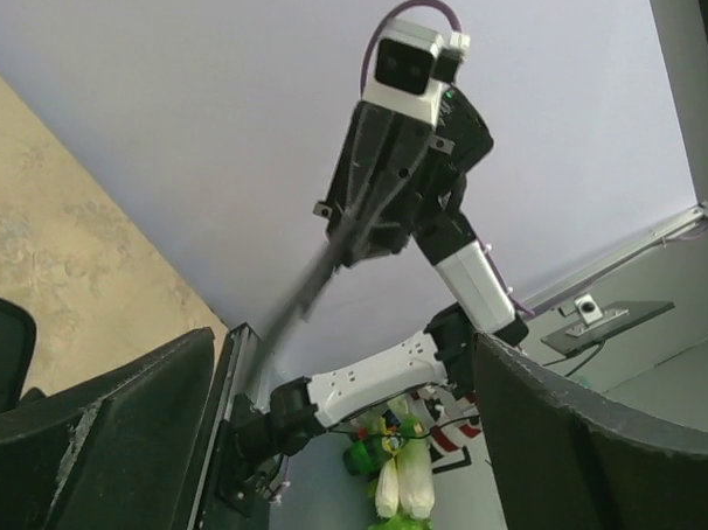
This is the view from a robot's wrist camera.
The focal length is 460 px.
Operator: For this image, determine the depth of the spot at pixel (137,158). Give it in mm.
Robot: approximately 786 millimeters
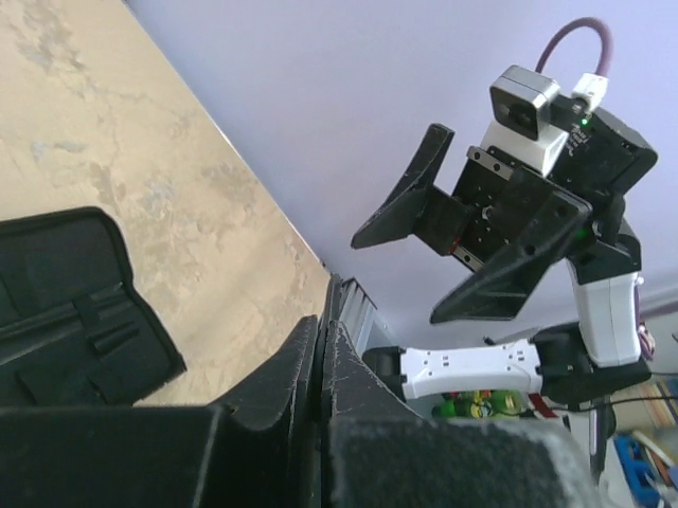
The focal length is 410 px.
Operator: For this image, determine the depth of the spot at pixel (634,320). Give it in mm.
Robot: approximately 461 millimeters
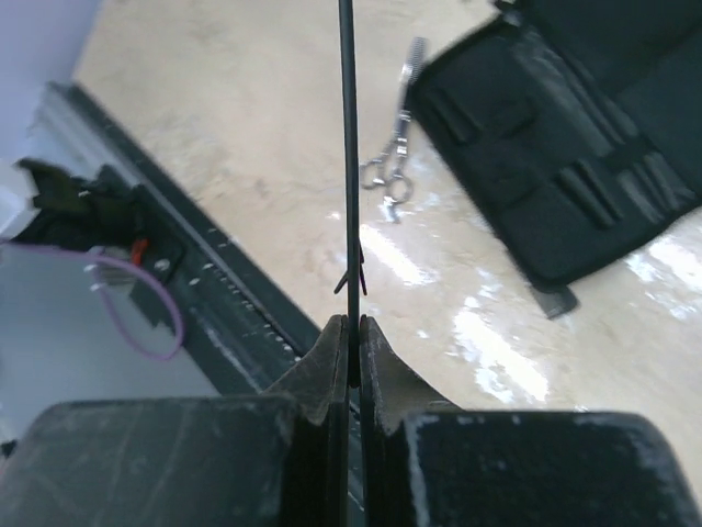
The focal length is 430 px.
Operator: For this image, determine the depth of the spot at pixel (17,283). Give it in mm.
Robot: approximately 711 millimeters
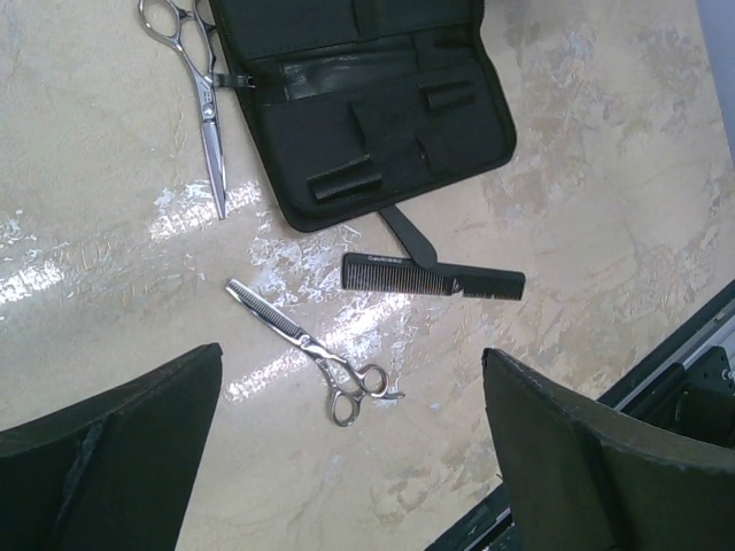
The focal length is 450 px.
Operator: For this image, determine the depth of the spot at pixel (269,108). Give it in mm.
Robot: approximately 306 millimeters
